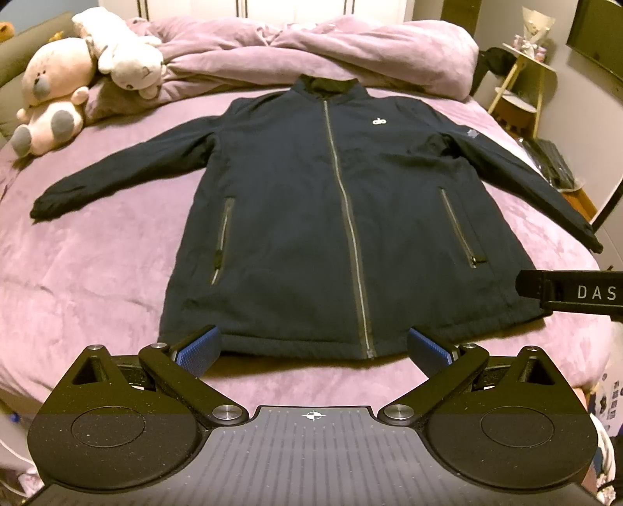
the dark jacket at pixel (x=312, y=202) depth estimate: 0.41 m
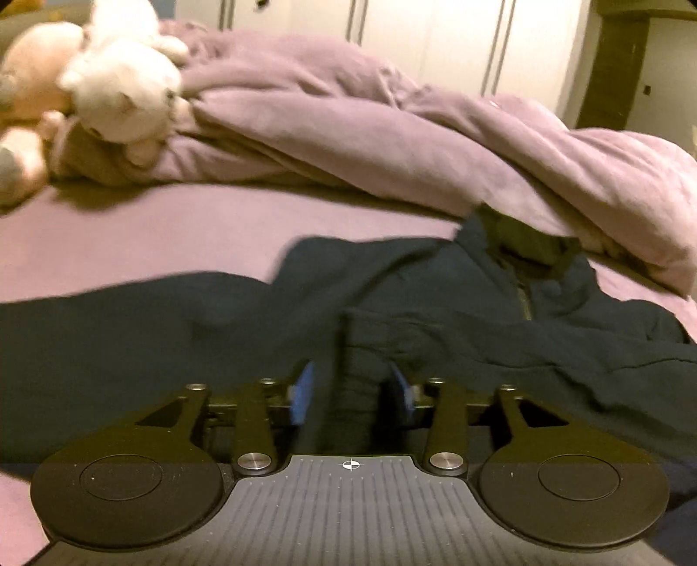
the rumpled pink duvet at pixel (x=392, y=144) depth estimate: 0.39 m
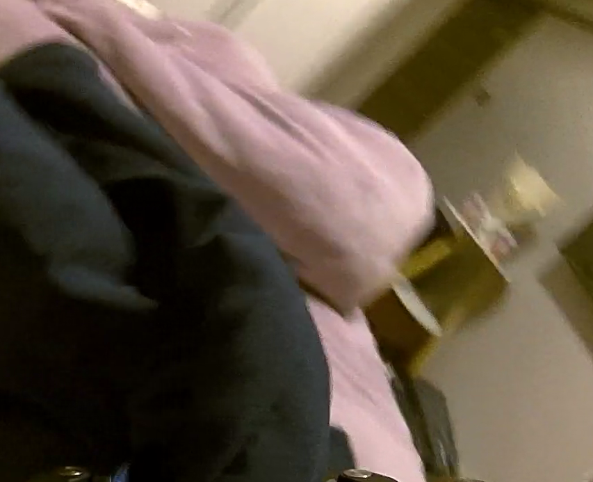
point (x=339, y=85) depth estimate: 3.82 m
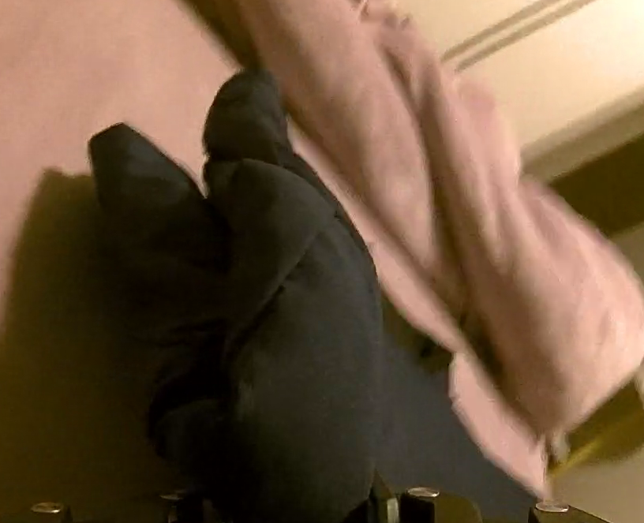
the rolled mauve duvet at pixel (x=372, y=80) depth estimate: 0.64 m
